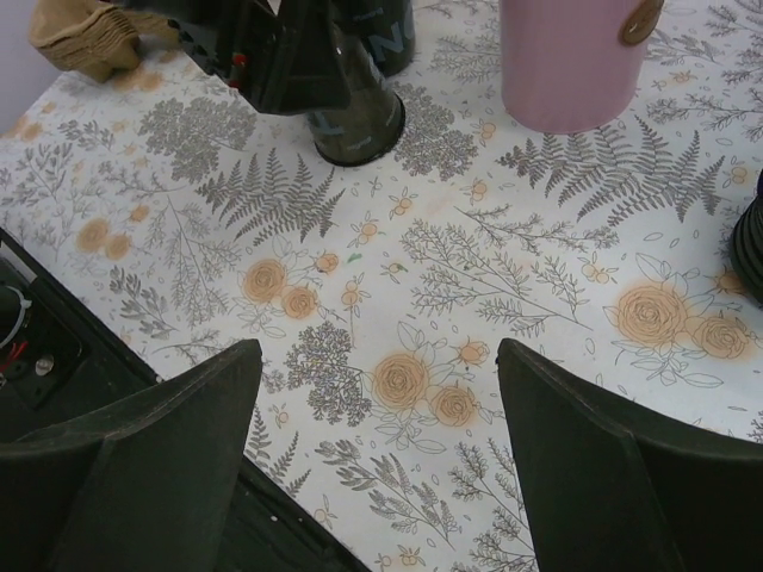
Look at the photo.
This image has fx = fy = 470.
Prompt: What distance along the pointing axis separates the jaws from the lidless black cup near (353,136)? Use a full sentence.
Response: The axial distance from the jaws to the lidless black cup near (353,136) is 26.6 cm.

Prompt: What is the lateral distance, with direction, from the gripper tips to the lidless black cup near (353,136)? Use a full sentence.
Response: The side-to-side move that centers the gripper on the lidless black cup near (353,136) is 2.3 cm left.

